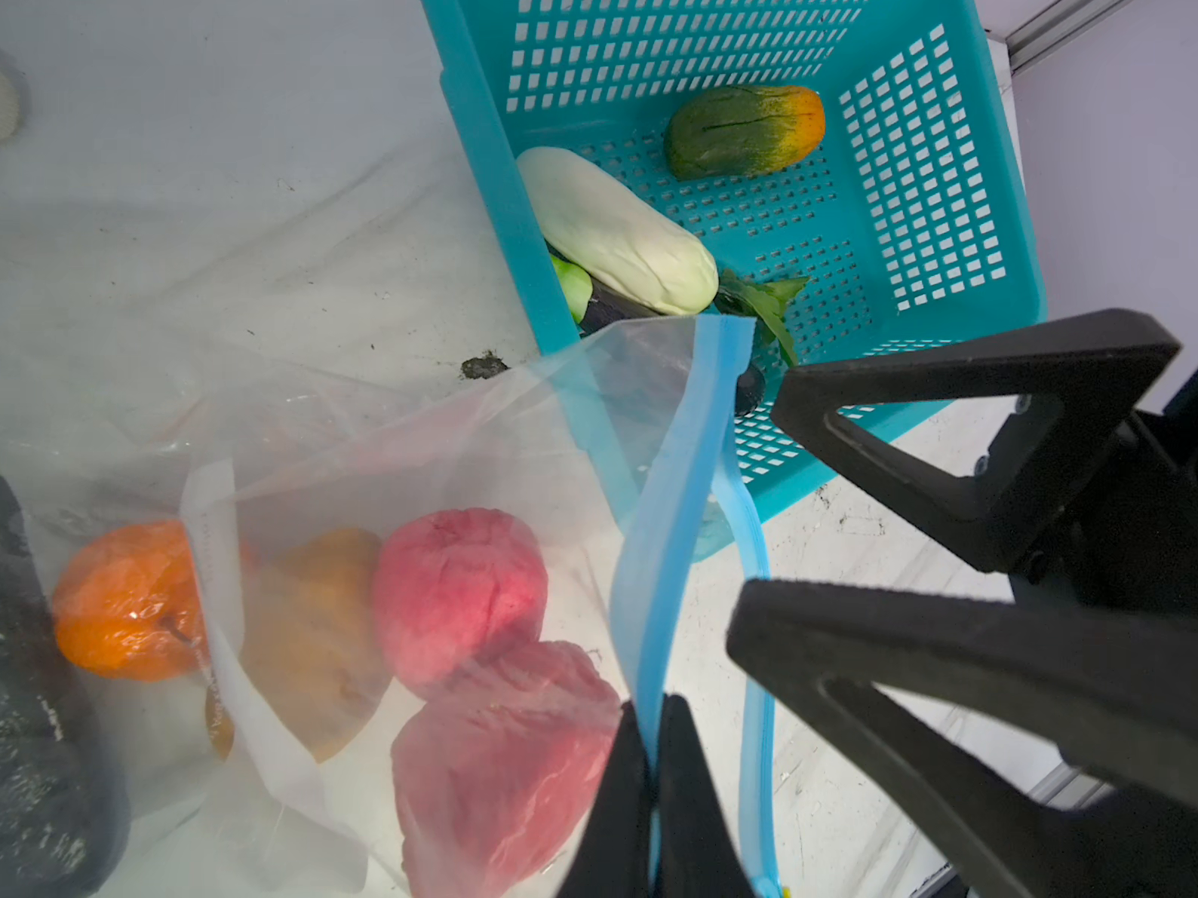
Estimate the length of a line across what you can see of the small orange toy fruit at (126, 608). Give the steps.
Physical size ≈ 5.6 cm
Opposite edges: (113, 531), (139, 681)
Apparent size = √((139 − 113)² + (681 − 531)²) = 152 px
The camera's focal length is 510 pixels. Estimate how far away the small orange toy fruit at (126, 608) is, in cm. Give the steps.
Distance = focal length × physical size ÷ apparent size = 510 × 5.6 ÷ 152 = 18.8 cm
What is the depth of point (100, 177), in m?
0.22
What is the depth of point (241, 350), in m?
0.23
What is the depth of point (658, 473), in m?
0.10
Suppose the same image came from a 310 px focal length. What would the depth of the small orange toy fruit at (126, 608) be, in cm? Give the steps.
Distance = focal length × physical size ÷ apparent size = 310 × 5.6 ÷ 152 = 11.4 cm
